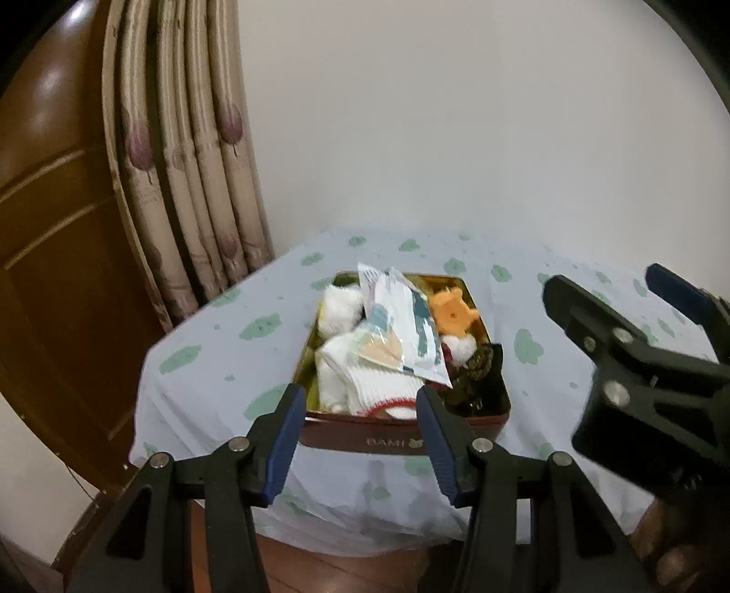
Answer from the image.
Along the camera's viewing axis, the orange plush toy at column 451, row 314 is twenty-nine centimetres out.
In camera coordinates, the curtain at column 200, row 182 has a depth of sixty-three centimetres.
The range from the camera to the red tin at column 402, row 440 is twenty centimetres.
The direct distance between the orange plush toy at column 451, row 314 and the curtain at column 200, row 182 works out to seventy-three centimetres.
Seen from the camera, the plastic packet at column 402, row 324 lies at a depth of twenty-four centimetres.
